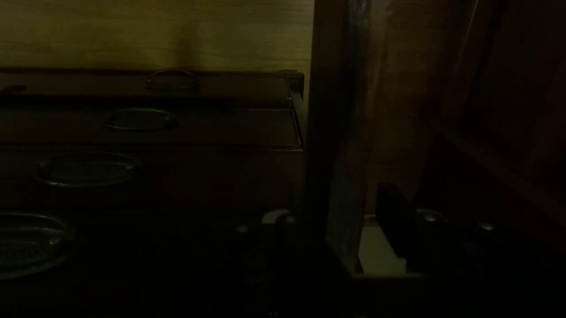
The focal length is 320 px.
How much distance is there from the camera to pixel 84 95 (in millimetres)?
541

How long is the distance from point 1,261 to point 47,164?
0.160 metres

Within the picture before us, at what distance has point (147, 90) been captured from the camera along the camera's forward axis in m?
0.575

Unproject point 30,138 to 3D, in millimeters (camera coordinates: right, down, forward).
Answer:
(-321, -30, 409)

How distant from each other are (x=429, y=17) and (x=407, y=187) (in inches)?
20.65

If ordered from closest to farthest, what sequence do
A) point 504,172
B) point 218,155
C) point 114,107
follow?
1. point 218,155
2. point 114,107
3. point 504,172

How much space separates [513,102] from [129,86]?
78.3cm

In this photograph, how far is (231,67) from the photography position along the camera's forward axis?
35.01 inches

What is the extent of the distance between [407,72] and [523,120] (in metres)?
0.331

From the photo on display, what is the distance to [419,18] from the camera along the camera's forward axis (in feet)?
2.782

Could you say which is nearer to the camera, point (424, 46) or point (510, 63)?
point (510, 63)

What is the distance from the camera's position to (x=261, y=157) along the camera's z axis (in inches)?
15.31

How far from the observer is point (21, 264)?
21.1 centimetres

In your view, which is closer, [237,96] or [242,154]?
[242,154]

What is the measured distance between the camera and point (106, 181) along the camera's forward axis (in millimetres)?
321

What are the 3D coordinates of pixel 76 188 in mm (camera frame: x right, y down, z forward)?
(-198, 26, 308)

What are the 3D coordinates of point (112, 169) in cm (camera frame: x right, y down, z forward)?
(-18.3, 0.8, 34.3)

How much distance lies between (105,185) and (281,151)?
194 millimetres

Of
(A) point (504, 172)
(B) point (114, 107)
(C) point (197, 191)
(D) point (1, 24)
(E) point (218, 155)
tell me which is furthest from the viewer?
(D) point (1, 24)

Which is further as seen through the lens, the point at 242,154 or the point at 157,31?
the point at 157,31

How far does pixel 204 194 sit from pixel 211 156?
8.7 centimetres

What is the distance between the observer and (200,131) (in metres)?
0.454

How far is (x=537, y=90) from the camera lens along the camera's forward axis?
2.088 feet
